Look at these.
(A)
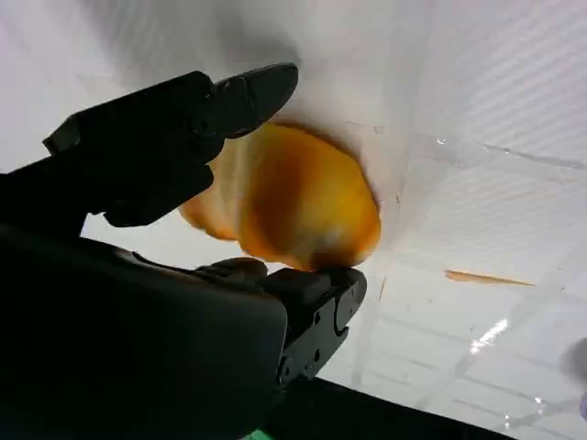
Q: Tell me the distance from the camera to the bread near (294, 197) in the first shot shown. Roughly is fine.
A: ~14 centimeters
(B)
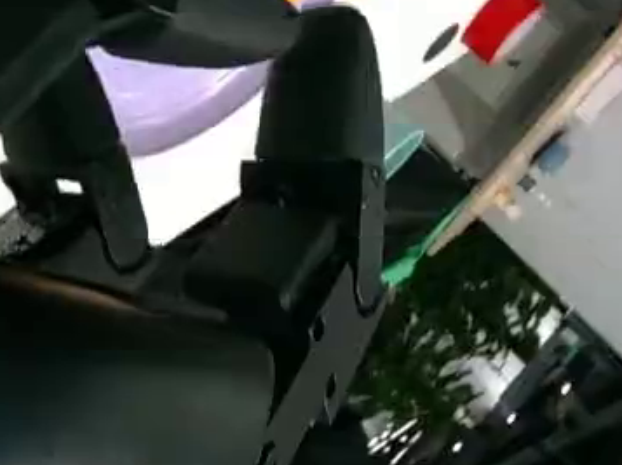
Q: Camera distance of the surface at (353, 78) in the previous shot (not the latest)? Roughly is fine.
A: ~13 centimeters
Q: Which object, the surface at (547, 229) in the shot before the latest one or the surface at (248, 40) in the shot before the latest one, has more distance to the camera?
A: The surface at (547, 229) in the shot before the latest one
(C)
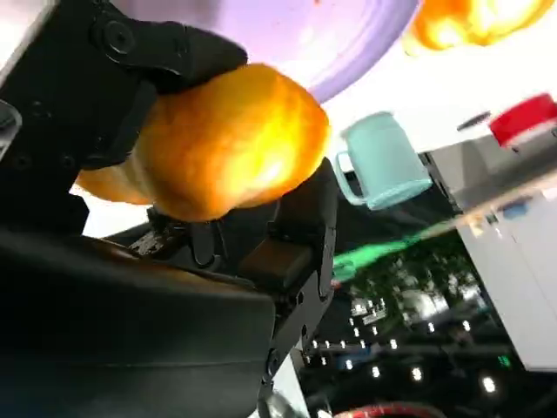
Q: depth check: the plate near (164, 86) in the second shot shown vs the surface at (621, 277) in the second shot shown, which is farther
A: The surface at (621, 277) in the second shot shown
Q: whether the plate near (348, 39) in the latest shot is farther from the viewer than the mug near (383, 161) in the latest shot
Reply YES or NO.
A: NO
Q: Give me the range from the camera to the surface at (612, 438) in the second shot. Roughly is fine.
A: ~475 centimeters
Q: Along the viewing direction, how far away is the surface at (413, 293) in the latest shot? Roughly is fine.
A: ~404 centimeters
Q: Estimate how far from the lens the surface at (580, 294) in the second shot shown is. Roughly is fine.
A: ~283 centimeters
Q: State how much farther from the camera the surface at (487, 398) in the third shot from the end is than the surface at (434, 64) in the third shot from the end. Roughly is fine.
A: ~23 centimeters
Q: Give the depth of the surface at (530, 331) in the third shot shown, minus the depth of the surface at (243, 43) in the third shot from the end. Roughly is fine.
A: 210 centimeters
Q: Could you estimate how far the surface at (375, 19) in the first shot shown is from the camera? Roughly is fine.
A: ~11 centimeters
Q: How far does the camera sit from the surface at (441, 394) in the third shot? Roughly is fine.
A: ~388 centimeters
